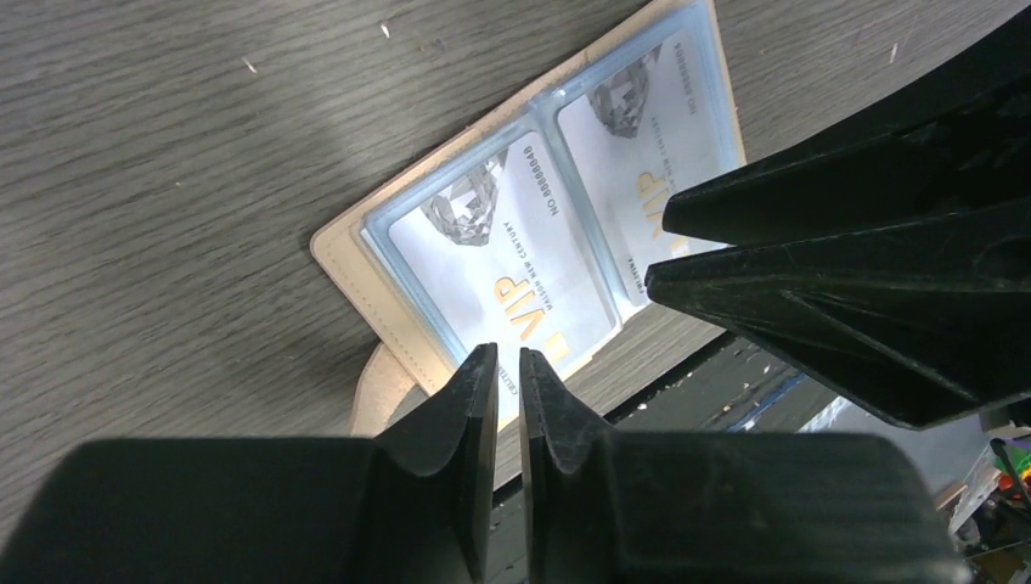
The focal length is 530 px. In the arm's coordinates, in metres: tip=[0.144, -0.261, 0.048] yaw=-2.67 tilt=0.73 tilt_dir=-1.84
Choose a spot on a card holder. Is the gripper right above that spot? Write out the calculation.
Card holder: pixel (499, 248)
Spot straight below the gripper: (459, 322)
Error right in the picture: about 0.014 m
Error up in the picture: about 0.024 m
Picture right, in the arm's axes = (cos(yaw), sin(yaw)) = (cos(-2.67), sin(-2.67)) = (-0.891, -0.454)
Picture up, in the arm's axes = (-sin(yaw), cos(yaw)) = (0.454, -0.891)
Move = error right * picture right + error up * picture up = 0.014 * (-0.891, -0.454) + 0.024 * (0.454, -0.891) = (-0.002, -0.028) m
Target = tip + move = (0.144, -0.261) + (-0.002, -0.028) = (0.142, -0.289) m
Length of the move = sqrt((-0.002)^2 + (-0.028)^2) = 0.028 m
Lined up (within 0.02 m)? 0.028 >= 0.02, so no
